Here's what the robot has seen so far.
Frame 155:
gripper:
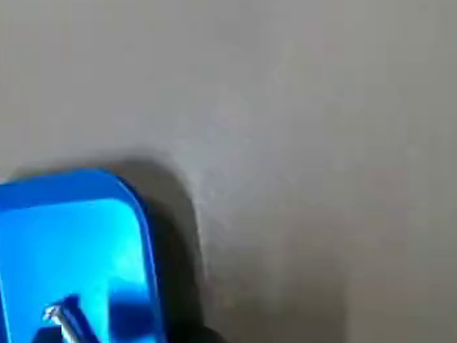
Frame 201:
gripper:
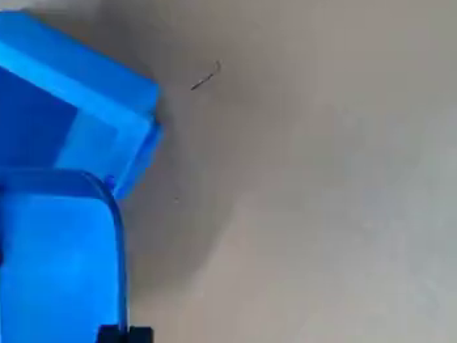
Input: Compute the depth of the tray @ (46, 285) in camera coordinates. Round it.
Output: 7 inches
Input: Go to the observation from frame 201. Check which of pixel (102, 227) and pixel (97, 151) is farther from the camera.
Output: pixel (97, 151)
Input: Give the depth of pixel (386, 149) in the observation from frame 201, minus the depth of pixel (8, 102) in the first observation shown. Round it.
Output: 3 inches
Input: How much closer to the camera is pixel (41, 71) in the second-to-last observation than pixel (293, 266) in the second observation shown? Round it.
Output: 5 inches
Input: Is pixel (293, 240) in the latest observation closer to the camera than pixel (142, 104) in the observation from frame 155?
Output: nope
